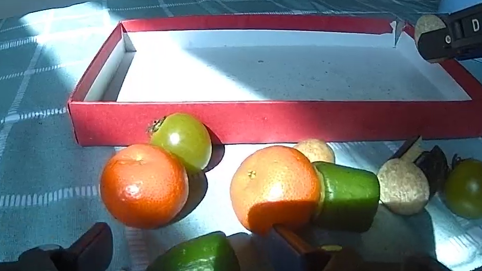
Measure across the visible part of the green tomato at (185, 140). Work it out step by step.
Physical span ≈ 3.6 cm
Edge pixels: (159, 120), (209, 159)
Span in the image = √((209 - 159)² + (159 - 120)²) = 63 px
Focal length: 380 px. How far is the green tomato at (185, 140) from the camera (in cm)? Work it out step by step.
Distance from the camera = focal length × physical span / span in the image = 380 × 3.6 / 63 = 21.7 cm
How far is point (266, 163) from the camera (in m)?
0.170
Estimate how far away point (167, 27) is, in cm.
38.9
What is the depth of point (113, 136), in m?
0.244
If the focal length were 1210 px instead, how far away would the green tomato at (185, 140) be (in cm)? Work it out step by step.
Distance from the camera = focal length × physical span / span in the image = 1210 × 3.6 / 63 = 69.1 cm
